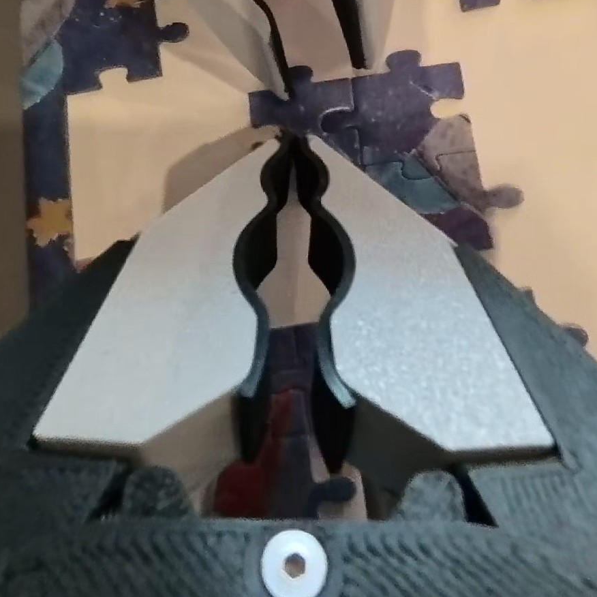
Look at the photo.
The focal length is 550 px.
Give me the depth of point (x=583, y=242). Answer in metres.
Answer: 0.144 m
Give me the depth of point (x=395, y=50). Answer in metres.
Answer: 0.151 m
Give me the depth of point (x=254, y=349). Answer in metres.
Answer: 0.079 m
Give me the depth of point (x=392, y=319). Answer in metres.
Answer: 0.083 m
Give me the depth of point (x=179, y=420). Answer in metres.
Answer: 0.070 m
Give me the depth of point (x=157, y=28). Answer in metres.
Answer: 0.161 m
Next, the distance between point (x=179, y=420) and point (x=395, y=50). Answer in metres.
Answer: 0.127 m
